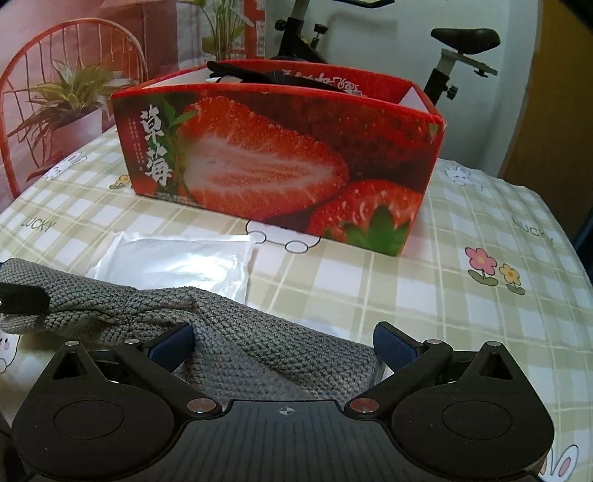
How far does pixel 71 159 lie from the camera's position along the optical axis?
0.396 meters

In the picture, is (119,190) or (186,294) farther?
(119,190)

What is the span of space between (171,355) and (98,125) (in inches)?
26.42

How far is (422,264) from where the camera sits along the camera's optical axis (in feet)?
0.746

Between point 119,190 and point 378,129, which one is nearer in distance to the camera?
point 378,129

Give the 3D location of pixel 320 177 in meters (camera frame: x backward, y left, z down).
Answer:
(-0.205, -0.029, -0.063)

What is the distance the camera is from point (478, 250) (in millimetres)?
241

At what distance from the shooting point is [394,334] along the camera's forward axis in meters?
0.112

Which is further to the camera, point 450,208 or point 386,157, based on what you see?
point 450,208

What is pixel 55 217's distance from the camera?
0.891ft

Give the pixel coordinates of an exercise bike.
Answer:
(463, 41)

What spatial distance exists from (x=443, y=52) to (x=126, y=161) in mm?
958

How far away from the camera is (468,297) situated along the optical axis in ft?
0.656

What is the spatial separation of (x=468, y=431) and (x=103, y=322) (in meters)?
0.180

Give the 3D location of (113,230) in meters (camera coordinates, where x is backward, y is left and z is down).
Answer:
(-0.253, 0.180, -0.031)

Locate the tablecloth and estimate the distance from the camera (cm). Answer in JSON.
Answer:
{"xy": [482, 230], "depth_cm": 26.7}

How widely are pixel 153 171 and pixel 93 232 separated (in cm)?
9.5

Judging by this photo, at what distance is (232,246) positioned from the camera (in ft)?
0.780

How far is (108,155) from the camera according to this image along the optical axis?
1.275ft
